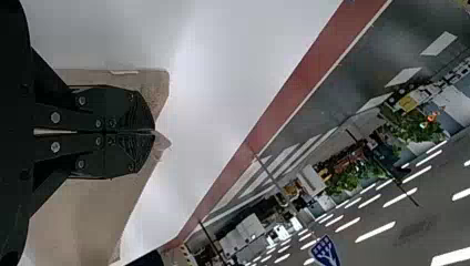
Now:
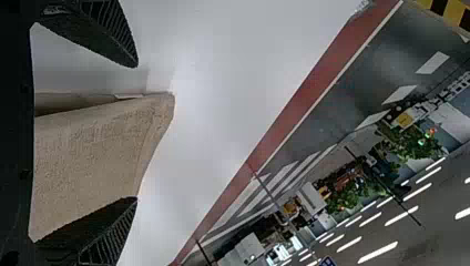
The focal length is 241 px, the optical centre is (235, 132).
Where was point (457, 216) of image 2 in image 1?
[454, 198]
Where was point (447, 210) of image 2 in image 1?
[444, 191]
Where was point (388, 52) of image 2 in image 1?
[393, 32]
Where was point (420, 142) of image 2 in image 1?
[422, 125]
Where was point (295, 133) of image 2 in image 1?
[296, 115]
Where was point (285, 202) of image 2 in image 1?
[286, 184]
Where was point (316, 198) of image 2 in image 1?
[316, 181]
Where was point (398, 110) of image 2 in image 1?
[401, 93]
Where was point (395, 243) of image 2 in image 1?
[392, 223]
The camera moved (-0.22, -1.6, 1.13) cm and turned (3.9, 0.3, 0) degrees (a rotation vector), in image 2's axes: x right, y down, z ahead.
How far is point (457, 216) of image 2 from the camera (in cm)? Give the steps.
In image 1: (454, 198)
Lens distortion: small
Without the rotation = (454, 198) rotated by (-3.9, -0.3, 0) degrees = (456, 216)
Disparity in x = 456 - 457 = -1 px, too small to triangulate
Estimated depth ≈ 489.2 cm
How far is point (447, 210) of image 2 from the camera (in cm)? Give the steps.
In image 1: (444, 191)
Lens distortion: small
Without the rotation = (444, 191) rotated by (-3.9, -0.3, 0) degrees = (446, 208)
Disparity in y = 208 - 210 = -2 px, too small to triangulate
Estimated depth ≈ 559.4 cm
